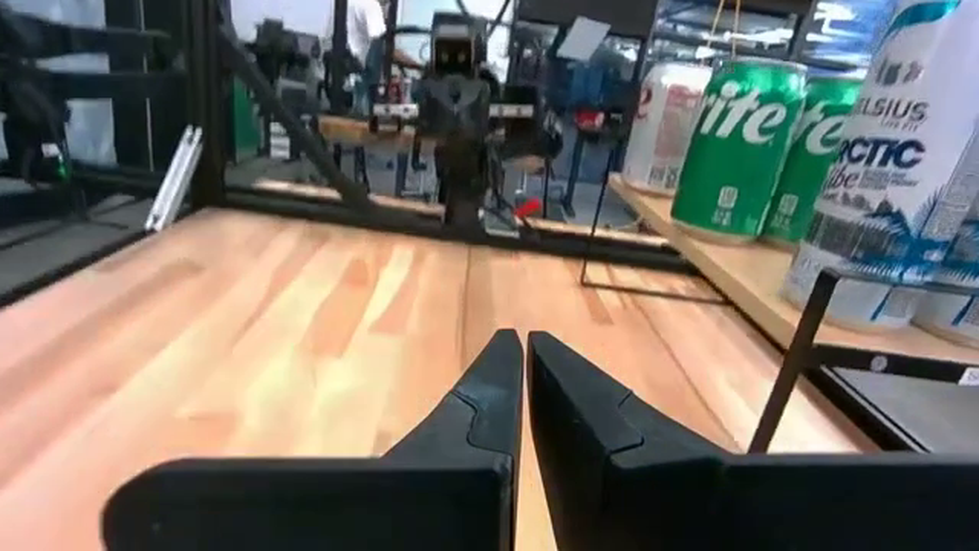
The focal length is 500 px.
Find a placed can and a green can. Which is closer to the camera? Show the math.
Placed can: at (946, 316), depth ≈ 24.9 cm
Green can: at (756, 86), depth ≈ 31.7 cm
Compare the depths: 24.9 < 31.7
Closer to the camera: placed can
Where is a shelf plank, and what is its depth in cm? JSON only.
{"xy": [745, 268], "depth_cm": 30.6}
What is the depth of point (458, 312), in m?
0.499
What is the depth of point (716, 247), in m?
0.344
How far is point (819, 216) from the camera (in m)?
0.251
